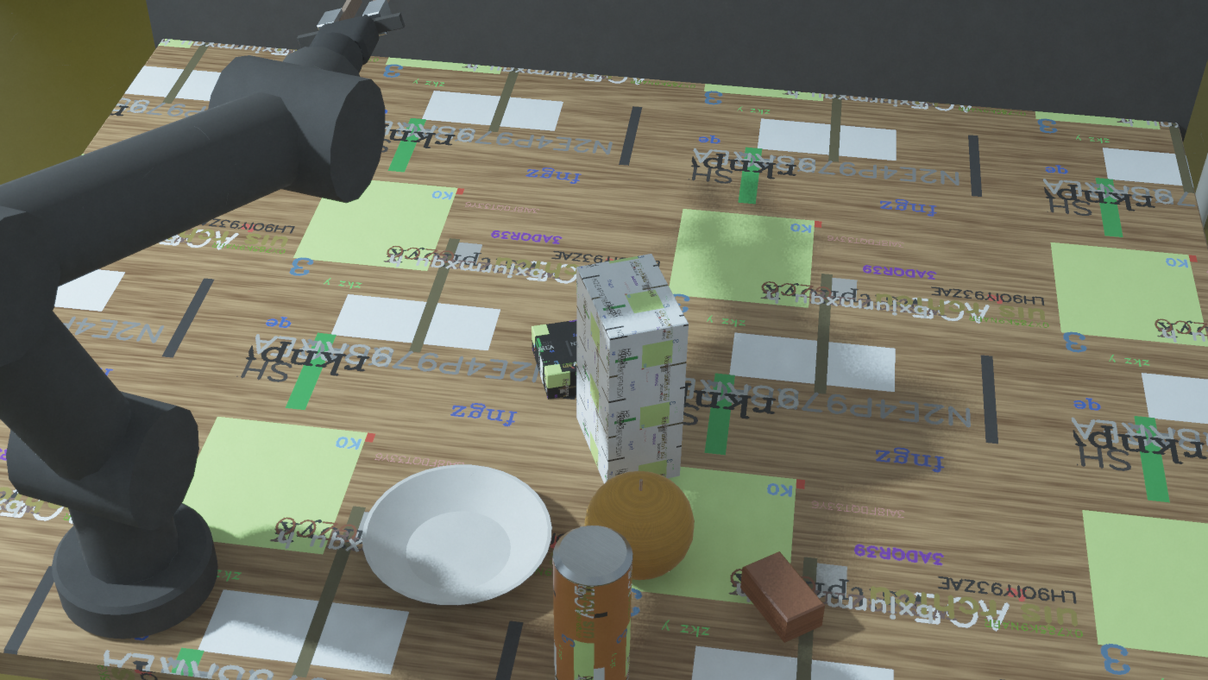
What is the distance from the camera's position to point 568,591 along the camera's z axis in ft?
3.423

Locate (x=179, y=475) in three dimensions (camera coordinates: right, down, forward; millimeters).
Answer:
(-300, 96, 1120)

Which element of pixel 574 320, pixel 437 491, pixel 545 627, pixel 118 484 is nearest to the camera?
pixel 118 484

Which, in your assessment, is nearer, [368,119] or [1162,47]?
[368,119]

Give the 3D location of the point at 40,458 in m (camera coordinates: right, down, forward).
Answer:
(-0.381, 0.080, 1.070)

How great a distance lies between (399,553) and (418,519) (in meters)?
0.038

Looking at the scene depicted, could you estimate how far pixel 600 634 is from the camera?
1.065m

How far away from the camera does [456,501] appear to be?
1.254m

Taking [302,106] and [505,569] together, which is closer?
[302,106]

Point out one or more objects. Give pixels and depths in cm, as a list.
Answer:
- block [782, 596]: 116.0 cm
- can [592, 604]: 104.4 cm

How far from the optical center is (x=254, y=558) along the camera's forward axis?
1217 mm

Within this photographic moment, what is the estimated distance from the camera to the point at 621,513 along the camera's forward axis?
1.161 meters

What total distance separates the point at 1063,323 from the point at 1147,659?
1.251 ft

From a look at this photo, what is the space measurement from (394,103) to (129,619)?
2.431 ft

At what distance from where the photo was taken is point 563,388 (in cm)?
135.2

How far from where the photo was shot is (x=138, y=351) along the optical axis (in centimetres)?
139.9

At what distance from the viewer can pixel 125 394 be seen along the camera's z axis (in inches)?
43.35

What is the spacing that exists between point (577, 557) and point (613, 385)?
19.3 centimetres
